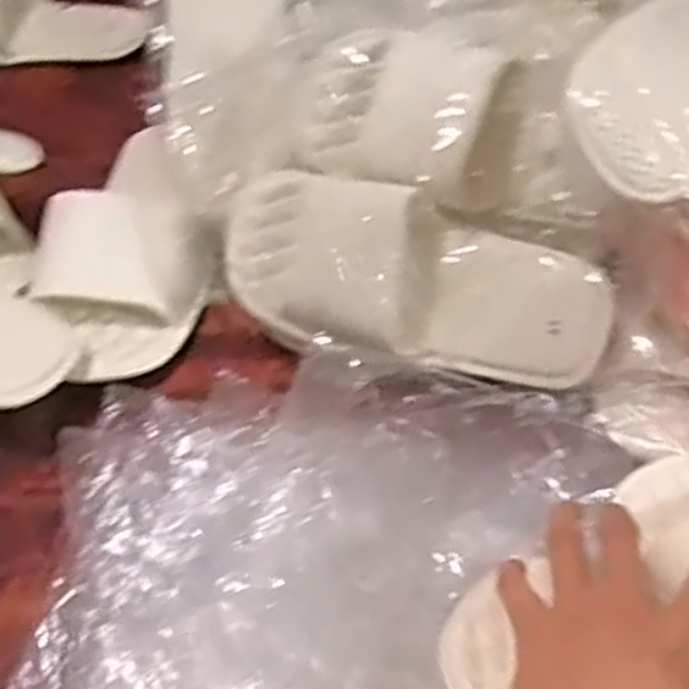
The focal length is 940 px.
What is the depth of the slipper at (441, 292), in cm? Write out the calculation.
Edge pixels: (223, 248), (613, 311)
True size across the line of sight: about 23.8 cm
Size in pixels = sqrt((613 - 223)^2 + (311 - 248)^2) = 395 px
Distance from the camera = focal length * true size / size in pixels = 940 * 23.8 / 395 = 56.6 cm
